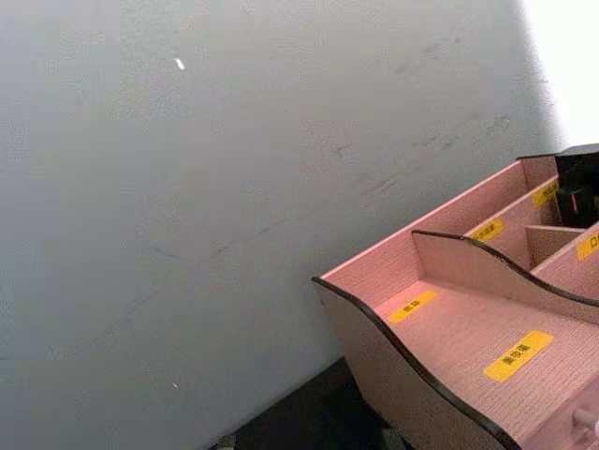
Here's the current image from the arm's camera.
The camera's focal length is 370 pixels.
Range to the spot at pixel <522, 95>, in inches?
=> The spot at pixel <522, 95> sits about 18.3 in away.
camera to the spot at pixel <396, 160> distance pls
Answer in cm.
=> 42.3 cm.
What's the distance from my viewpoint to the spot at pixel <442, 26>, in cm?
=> It's about 40.6 cm away.
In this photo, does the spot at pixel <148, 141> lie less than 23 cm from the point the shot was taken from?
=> nope
